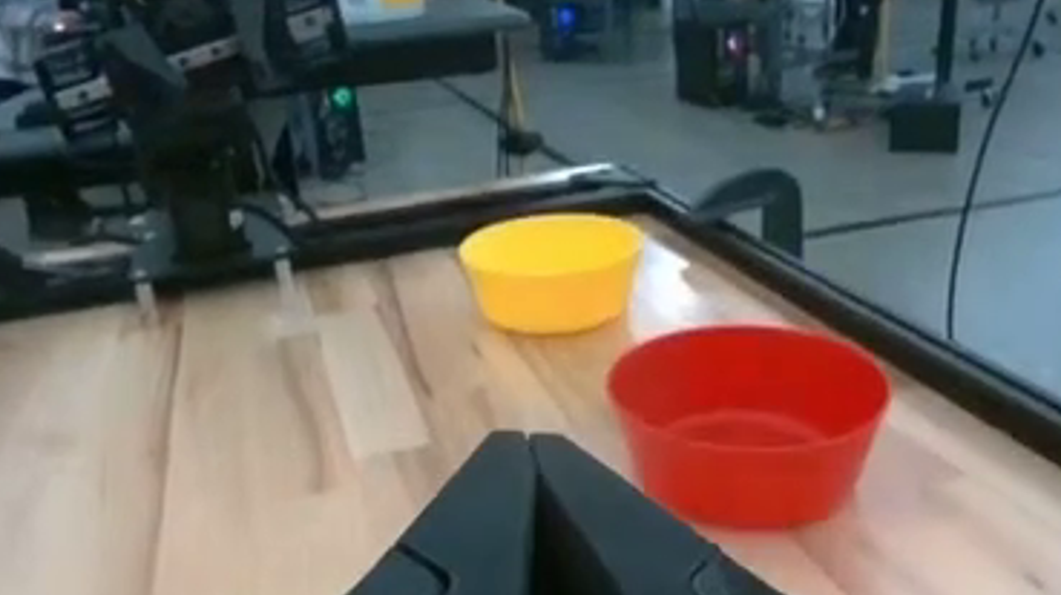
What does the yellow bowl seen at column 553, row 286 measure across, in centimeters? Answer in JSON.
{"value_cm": 10.2}
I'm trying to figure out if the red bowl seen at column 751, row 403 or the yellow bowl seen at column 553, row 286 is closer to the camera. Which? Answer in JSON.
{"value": "red bowl"}
